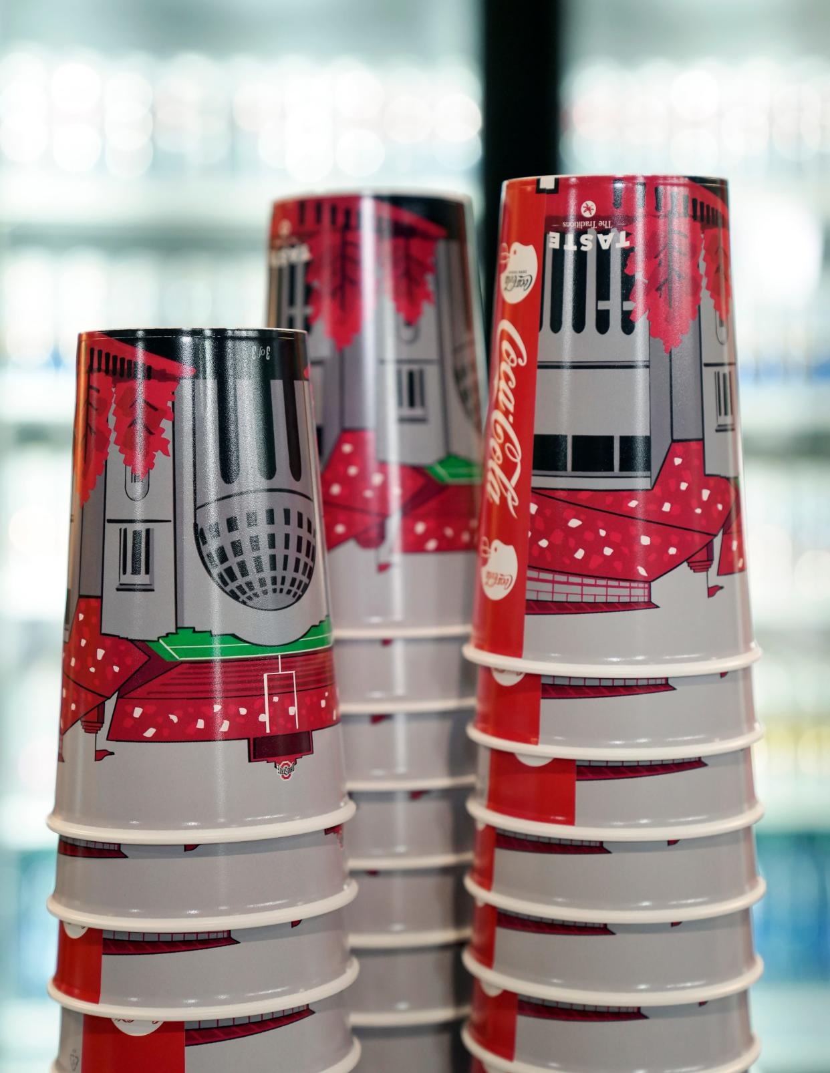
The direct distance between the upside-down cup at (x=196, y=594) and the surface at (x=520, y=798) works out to 151 millimeters.
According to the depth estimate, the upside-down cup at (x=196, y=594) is 695 millimeters from the camera.
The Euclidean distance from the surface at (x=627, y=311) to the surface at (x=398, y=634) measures 178 millimeters.
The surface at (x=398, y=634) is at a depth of 826 millimeters.
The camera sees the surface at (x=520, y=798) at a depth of 754 millimeters.
